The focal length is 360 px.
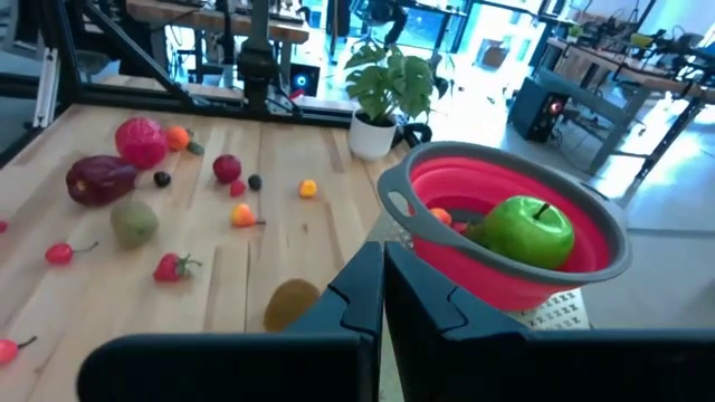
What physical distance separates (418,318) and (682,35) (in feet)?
13.060

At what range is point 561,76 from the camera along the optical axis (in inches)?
142.52

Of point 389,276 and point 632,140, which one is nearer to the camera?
point 389,276

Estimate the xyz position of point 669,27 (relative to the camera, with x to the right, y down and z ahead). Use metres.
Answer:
(3.040, -1.657, 3.486)

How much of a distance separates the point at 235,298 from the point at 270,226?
14.1cm

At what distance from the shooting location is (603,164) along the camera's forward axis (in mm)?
3243

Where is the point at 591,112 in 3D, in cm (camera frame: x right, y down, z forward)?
(228.8, -83.9, 349.5)

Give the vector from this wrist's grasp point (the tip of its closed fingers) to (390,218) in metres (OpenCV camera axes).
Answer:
(0.027, 0.003, 0.286)

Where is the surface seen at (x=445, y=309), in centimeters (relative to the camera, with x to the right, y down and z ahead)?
(1.6, 2.0, 6.6)

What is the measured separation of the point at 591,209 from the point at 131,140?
624 mm

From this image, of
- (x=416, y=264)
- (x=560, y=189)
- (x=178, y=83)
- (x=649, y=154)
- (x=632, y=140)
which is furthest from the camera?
(x=632, y=140)

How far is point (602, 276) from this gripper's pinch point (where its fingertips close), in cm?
21.6

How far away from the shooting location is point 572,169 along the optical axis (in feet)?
10.111

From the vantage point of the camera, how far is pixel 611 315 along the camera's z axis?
1.752 meters

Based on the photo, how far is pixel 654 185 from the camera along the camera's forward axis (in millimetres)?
3158

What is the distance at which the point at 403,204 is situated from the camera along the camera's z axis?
0.292 meters

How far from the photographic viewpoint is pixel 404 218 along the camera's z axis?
0.265 meters

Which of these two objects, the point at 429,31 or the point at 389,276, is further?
the point at 429,31

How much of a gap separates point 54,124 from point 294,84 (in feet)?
6.003

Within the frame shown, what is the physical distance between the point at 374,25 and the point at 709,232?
4.008 m

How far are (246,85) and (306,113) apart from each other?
0.495 ft

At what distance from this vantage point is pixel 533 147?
3.306 m

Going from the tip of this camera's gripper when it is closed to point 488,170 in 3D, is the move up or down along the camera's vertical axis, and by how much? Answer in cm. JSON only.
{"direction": "up", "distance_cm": 5.0}

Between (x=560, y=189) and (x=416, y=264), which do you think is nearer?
(x=416, y=264)

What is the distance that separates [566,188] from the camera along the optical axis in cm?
36.9

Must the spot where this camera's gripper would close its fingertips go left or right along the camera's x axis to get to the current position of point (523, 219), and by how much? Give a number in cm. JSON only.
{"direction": "right", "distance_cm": 13.0}

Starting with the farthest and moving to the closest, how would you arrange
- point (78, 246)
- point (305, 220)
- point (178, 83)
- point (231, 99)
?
point (231, 99)
point (178, 83)
point (305, 220)
point (78, 246)
